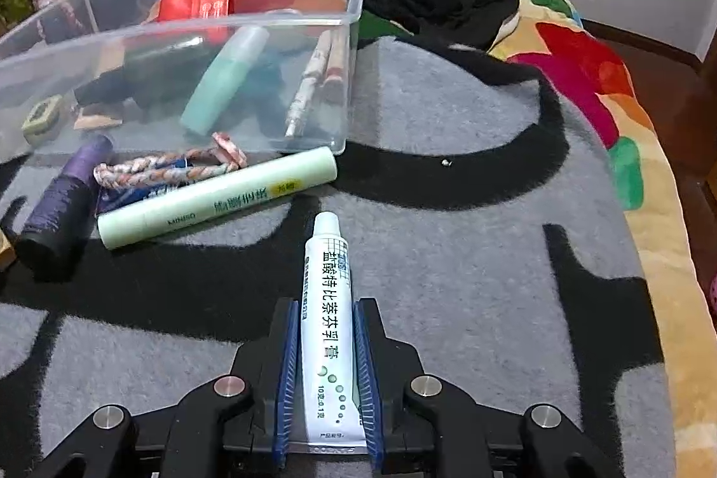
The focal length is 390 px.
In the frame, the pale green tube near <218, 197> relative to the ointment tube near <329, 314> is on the left.
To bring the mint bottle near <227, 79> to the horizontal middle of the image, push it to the right.
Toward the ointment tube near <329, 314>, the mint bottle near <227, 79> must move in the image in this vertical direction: down.
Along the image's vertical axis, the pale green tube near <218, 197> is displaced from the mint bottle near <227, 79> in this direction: down.
